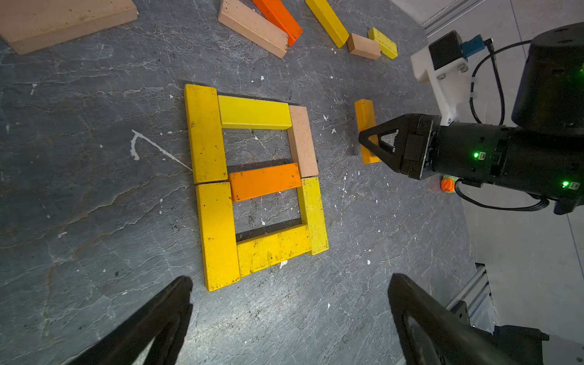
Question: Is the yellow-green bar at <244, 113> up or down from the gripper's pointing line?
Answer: up

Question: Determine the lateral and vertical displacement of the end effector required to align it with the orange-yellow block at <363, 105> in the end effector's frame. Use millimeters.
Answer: 108 millimeters to the right / 37 millimeters up

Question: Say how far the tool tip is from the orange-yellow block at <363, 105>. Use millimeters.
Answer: 273 millimeters

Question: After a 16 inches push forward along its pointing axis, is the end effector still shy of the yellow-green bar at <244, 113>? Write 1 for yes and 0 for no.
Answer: 0

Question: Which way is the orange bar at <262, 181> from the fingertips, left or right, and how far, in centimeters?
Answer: 3.1 centimeters to the left

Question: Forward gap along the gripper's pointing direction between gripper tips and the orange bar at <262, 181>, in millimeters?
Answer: 134 millimeters

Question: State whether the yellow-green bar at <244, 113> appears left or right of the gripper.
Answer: left

